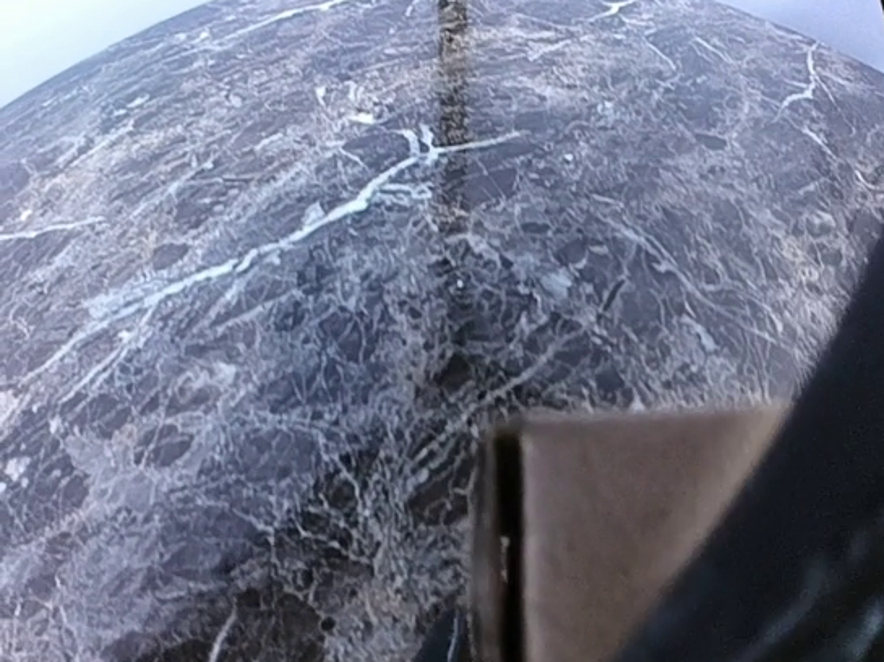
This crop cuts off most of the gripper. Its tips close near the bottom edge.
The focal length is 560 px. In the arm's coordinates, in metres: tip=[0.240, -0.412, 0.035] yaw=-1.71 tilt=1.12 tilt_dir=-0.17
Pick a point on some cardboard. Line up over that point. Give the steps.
Cardboard: pixel (557, 521)
Going straight down, the gripper lands at: (518, 633)
Gap right in the image ≈ -0.002 m
Gap up in the image ≈ -0.002 m
Image right, in the arm's axes = (cos(yaw), sin(yaw)) = (cos(-1.71), sin(-1.71)) = (-0.139, -0.990)
Image up, in the arm's axes = (-sin(yaw), cos(yaw)) = (0.990, -0.139)
Move = gap right · image right + gap up · image up = -0.002 · (-0.139, -0.990) + (-0.002) · (0.990, -0.139) = (-0.002, 0.002) m
Target = tip + move = (0.240, -0.412) + (-0.002, 0.002) = (0.238, -0.410) m
Distance to move = √((-0.002)² + 0.002²) = 0.003 m
Lined up before moving (within 0.02 m)? 0.003 < 0.02, so yes
